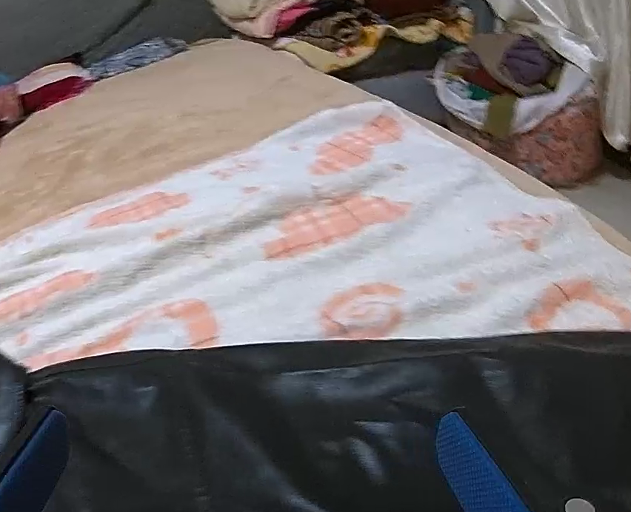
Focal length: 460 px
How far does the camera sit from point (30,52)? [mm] 1477
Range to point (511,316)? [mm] 317
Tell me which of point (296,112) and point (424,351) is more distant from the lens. point (296,112)
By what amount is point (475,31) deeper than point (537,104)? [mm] 328
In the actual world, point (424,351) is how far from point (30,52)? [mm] 1944
